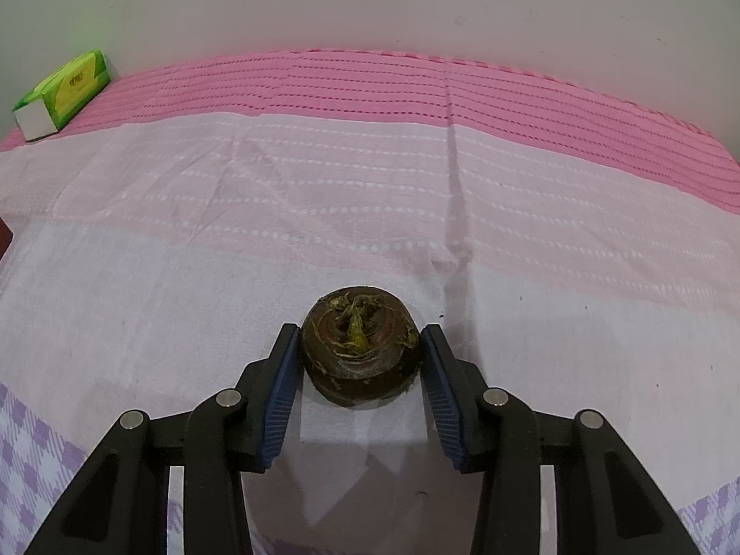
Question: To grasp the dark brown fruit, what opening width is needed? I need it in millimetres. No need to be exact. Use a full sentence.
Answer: The estimated width of the dark brown fruit is 38mm.

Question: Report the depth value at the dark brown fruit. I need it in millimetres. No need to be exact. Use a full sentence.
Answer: The z-distance from the camera to the dark brown fruit is 100mm.

